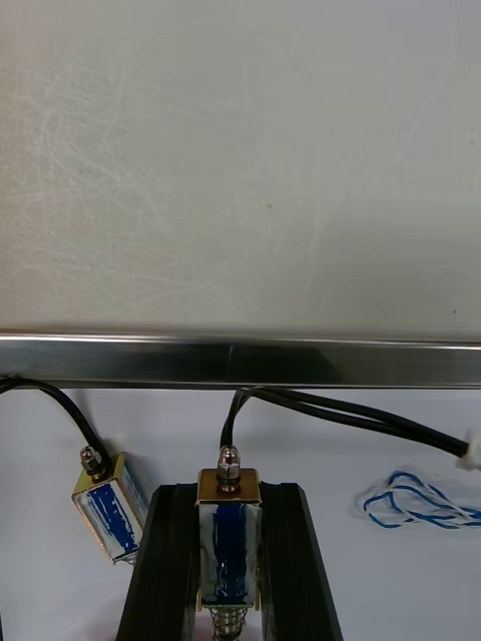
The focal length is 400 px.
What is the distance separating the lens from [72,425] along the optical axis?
131 millimetres

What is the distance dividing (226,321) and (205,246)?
2.5 centimetres

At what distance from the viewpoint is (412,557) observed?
0.490 ft

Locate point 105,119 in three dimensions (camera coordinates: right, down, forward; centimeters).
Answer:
(-3.7, -5.7, 11.7)

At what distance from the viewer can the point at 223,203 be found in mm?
123

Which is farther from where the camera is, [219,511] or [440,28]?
[440,28]

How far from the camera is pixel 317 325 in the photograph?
0.434ft

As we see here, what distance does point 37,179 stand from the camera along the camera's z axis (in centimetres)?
11.9

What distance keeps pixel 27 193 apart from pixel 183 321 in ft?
0.203

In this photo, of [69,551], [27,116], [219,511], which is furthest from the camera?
[69,551]

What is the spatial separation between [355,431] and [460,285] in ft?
0.202

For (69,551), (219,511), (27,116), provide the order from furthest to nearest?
(69,551), (27,116), (219,511)

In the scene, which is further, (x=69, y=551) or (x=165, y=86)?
(x=69, y=551)

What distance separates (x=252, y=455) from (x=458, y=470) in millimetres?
77

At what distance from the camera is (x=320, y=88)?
0.392 feet

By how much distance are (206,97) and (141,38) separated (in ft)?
0.081

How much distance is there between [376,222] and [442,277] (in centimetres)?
3.0

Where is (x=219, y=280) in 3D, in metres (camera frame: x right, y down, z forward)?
(-0.004, -0.010, 0.128)

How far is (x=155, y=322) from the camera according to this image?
129 millimetres

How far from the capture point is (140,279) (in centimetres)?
12.6

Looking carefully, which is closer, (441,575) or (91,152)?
(91,152)

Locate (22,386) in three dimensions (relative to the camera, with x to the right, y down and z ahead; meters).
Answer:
(-0.067, 0.024, 0.126)

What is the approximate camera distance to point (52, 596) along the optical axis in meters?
0.143
